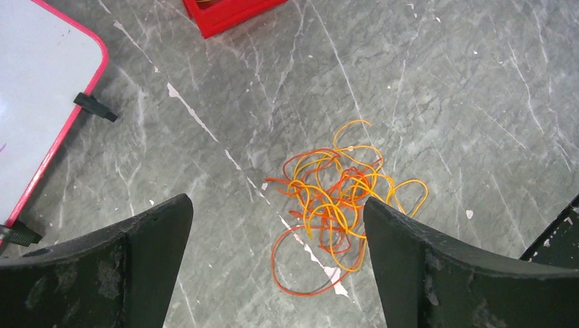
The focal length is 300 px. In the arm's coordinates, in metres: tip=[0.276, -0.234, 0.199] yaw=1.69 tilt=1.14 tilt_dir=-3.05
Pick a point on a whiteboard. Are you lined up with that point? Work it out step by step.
Whiteboard: at (53, 52)
Spot straight below the gripper: (274, 223)
Offset right in the picture ≈ -0.226 m
Offset up in the picture ≈ 0.160 m
Picture right, in the arm's axes = (cos(yaw), sin(yaw)) = (cos(1.69), sin(1.69)) = (-0.119, 0.993)
Picture up, in the arm's axes = (-sin(yaw), cos(yaw)) = (-0.993, -0.119)
Move = offset right × picture right + offset up × picture up = -0.226 × (-0.119, 0.993) + 0.160 × (-0.993, -0.119) = (-0.132, -0.243) m
Target = tip + move = (0.276, -0.234) + (-0.132, -0.243) = (0.144, -0.477) m
Length of the move = √((-0.132)² + (-0.243)²) = 0.277 m
Lined up (within 0.02 m)? 0.277 ≥ 0.02, so no
